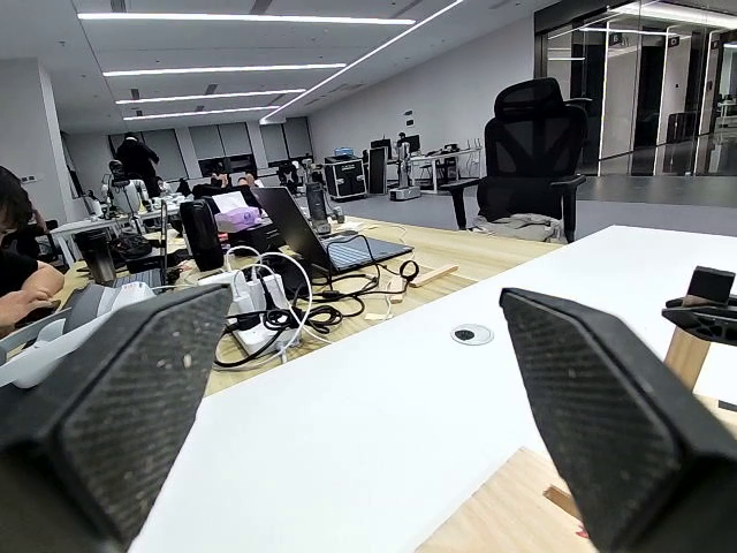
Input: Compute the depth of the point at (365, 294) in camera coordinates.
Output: It's 0.762 m away.
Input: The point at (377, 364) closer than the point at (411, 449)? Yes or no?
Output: No.
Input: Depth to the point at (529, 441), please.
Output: Its depth is about 0.330 m.
